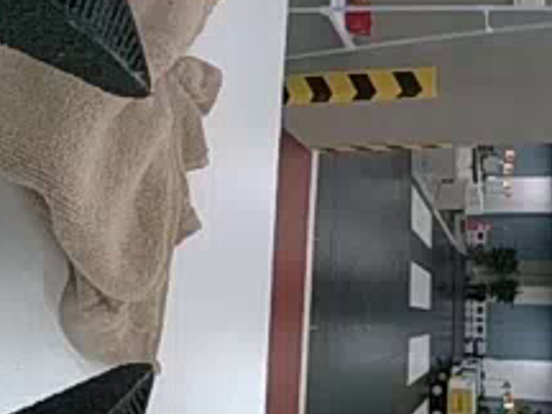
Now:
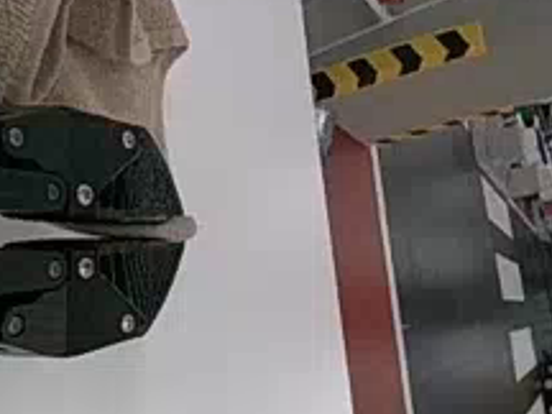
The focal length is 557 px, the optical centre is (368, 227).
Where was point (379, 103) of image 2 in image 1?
[329, 119]
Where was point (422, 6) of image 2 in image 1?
[386, 43]
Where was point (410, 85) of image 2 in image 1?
[361, 110]
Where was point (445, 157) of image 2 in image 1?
[383, 169]
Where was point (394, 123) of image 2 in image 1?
[339, 140]
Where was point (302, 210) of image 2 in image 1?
[251, 333]
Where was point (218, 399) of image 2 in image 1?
out of view
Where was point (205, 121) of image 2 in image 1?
[192, 284]
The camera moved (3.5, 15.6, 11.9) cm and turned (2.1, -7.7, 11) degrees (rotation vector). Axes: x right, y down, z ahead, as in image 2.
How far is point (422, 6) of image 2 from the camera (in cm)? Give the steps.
In image 1: (386, 43)
Lens distortion: small
With the camera's turn undone = (386, 43) rotated by (-2.1, 7.7, -11) degrees = (427, 57)
Parallax in y = 57 - 6 = 51 px
Pixels from centre = 57 - 227 = -170 px
Depth = (focal length × move down - pixels from centre × move ahead) / parallax = (557 × 15.6 - (-170) × 11.9) / 51 = (8689.2 - (-2023)) / 51 = 10712.2 / 51 = 210.0 cm
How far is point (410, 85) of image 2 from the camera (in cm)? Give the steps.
In image 1: (361, 110)
Lens distortion: small
With the camera's turn undone = (361, 110) rotated by (-2.1, 7.7, -11) degrees = (415, 127)
Parallax in y = 127 - 85 = 42 px
Pixels from centre = 127 - 227 = -100 px
Depth = (focal length × move down - pixels from centre × move ahead) / parallax = (557 × 15.6 - (-100) × 11.9) / 42 = (8689.2 - (-1190)) / 42 = 9879.2 / 42 = 235.2 cm
